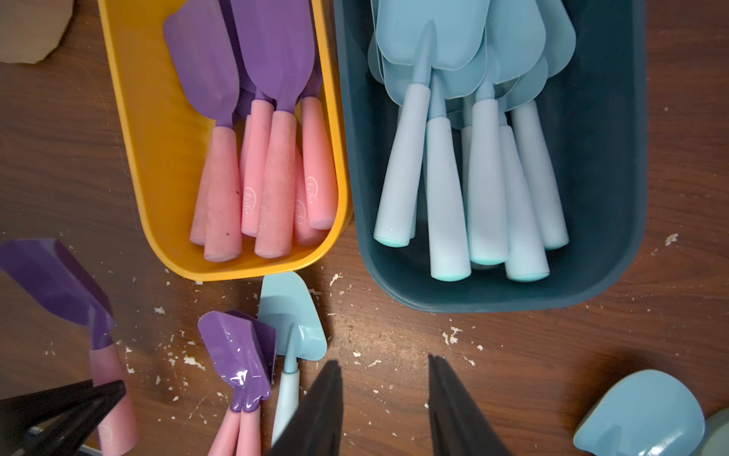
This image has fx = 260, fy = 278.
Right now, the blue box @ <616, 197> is 17.8 cm from the gripper tips.
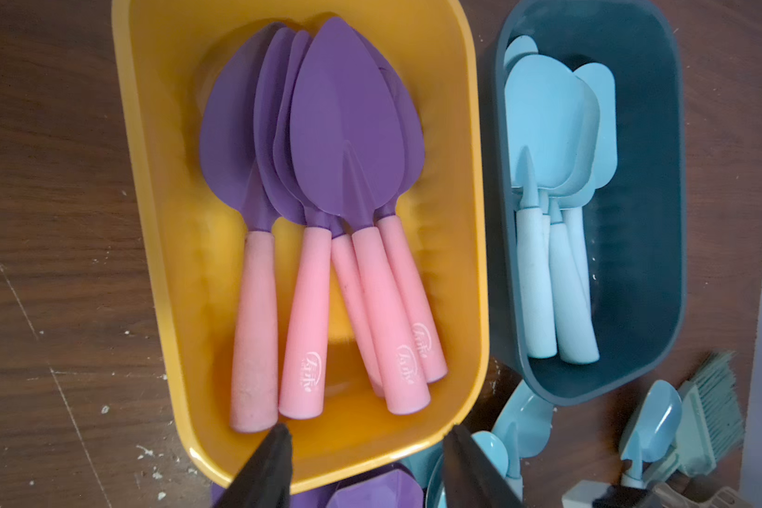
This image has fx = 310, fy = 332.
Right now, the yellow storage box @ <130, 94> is 14.3 cm from the gripper tips.
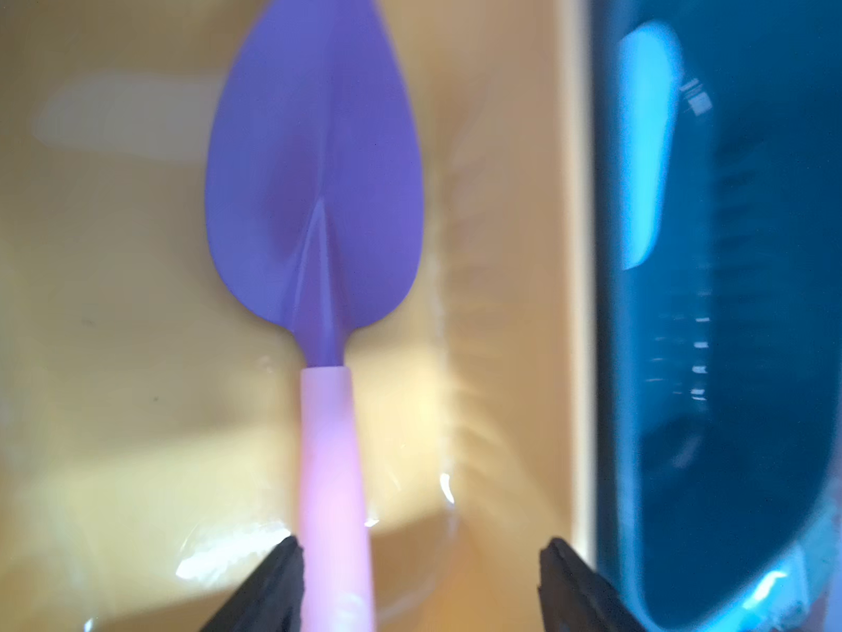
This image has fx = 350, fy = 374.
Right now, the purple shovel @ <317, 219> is 9.2 cm from the gripper tips.
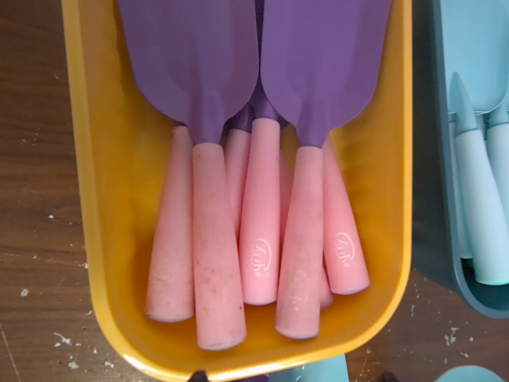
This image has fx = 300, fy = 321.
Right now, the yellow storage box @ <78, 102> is 12.6 cm from the gripper tips.
